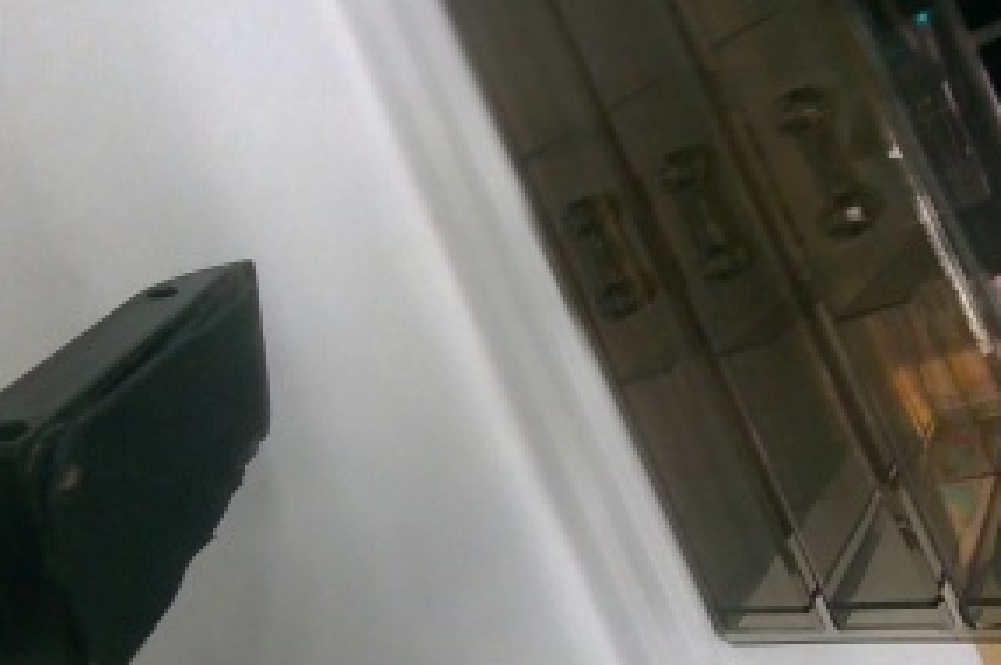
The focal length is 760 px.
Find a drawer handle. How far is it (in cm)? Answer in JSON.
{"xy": [687, 176], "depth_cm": 19.4}
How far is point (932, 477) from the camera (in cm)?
17.6
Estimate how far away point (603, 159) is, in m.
0.21
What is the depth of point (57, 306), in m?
0.13
